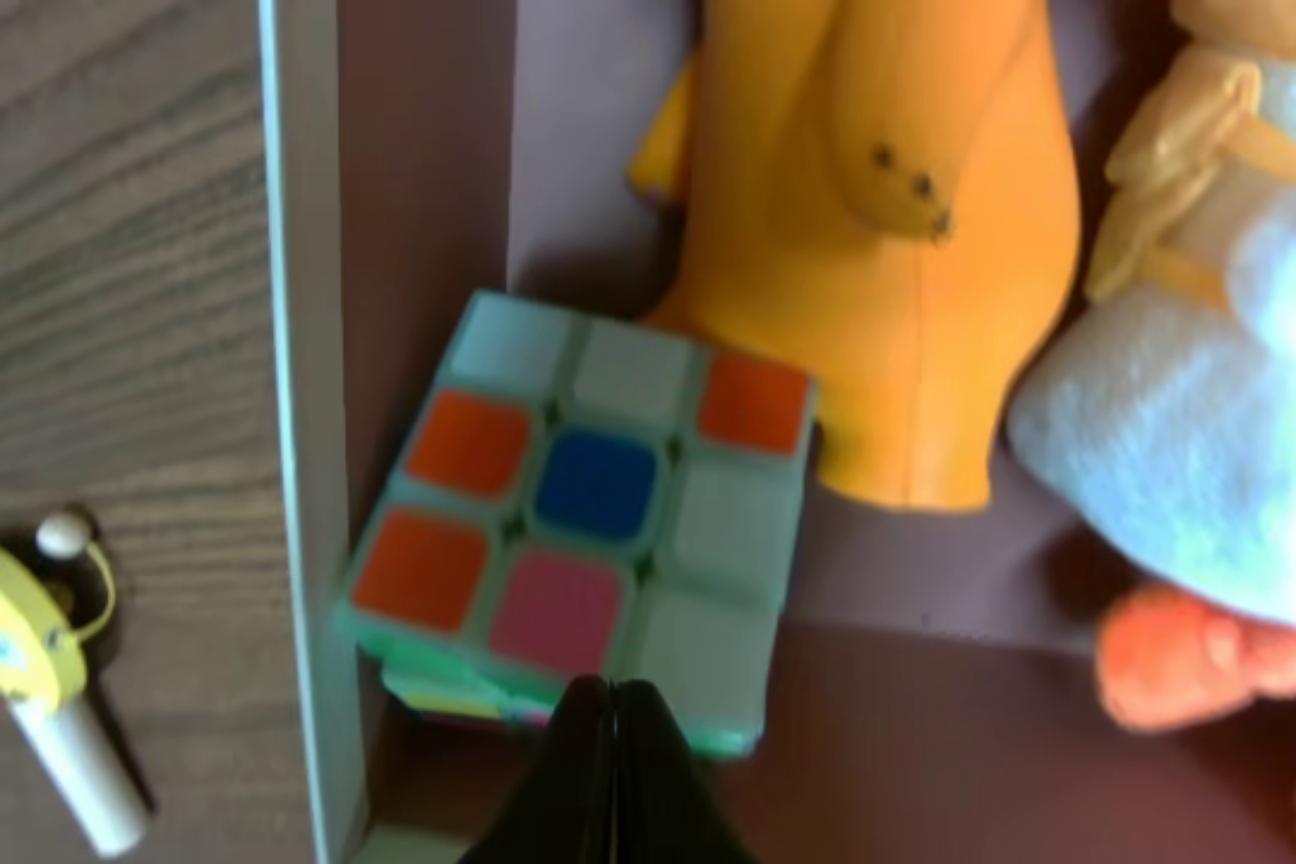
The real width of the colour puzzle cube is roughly 5.9 cm.
